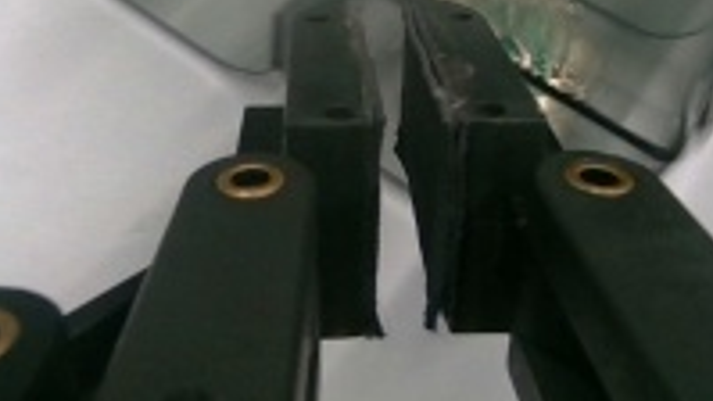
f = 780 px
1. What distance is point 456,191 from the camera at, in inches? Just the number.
3.2
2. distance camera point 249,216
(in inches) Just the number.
2.7
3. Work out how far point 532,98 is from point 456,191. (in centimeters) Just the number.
1.3
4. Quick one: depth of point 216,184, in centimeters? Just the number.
7.5
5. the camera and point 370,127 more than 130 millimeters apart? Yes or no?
No
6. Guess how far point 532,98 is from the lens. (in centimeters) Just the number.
8.3
